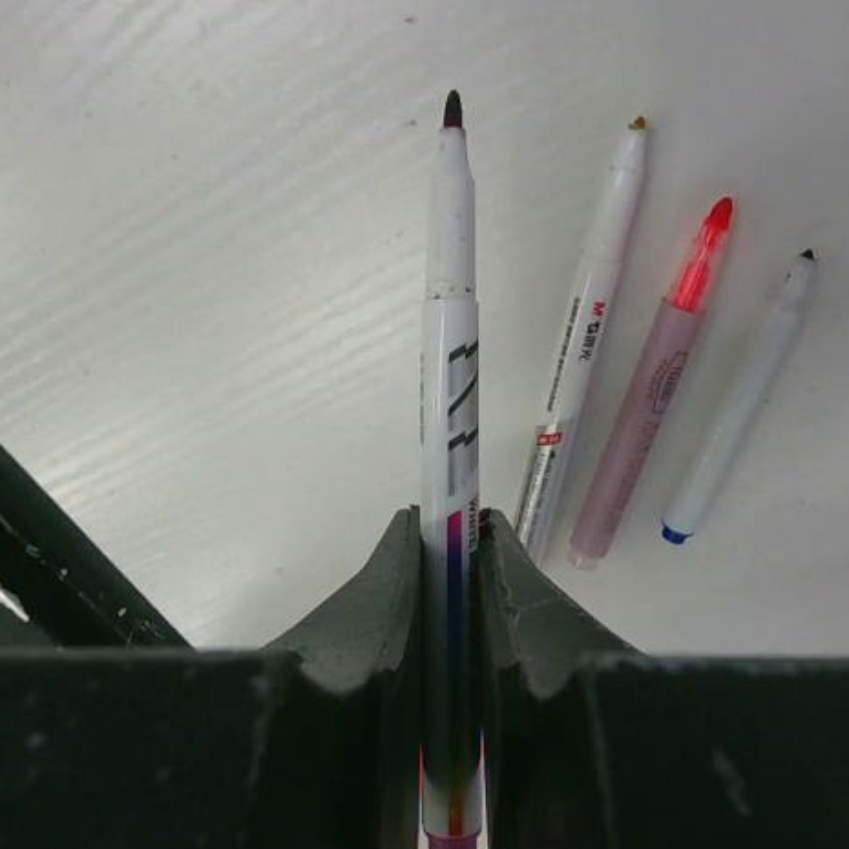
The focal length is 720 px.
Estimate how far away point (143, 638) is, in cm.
27.4
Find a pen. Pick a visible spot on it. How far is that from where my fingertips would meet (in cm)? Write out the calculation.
Where the fingertips would meet: pixel (453, 521), depth ≈ 14.9 cm
Pen: pixel (683, 309), depth ≈ 16.7 cm
Forward = object depth - fingertip depth = 16.7 - 14.9 = 1.8 cm
Right of the fingertips ≈ 5.4 cm
Down from the fingertips ≈ -4.8 cm
Total distance = sqrt(forward^2 + right^2 + down^2) = sqrt(1.8^2 + 5.4^2 + (-4.8)^2) = 7.4 cm
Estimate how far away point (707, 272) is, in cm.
16.4
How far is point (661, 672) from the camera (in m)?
0.034
